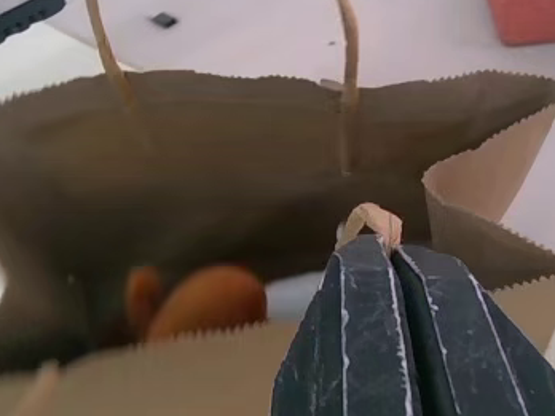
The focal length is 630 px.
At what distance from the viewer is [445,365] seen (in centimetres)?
6.3

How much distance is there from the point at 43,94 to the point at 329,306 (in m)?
0.168

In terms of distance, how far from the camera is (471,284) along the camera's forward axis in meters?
0.075

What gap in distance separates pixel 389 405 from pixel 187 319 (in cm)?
21.5

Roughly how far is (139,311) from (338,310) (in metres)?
0.230

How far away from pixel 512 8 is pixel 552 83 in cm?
27.4

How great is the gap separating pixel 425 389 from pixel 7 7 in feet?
0.513

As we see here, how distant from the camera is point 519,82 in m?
0.180

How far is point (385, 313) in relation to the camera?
0.070 m

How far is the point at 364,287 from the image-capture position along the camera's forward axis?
74mm

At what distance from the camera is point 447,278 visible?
0.249 feet

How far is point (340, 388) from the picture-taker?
0.200 feet

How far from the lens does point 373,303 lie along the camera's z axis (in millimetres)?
71

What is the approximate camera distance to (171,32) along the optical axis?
0.551m

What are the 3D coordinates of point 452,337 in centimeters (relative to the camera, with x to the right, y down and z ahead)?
(1.9, 1.4, 6.7)

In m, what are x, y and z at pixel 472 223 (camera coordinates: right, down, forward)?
(0.044, 0.004, 0.141)

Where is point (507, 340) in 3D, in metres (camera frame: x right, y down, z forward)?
(0.025, 0.014, 0.067)
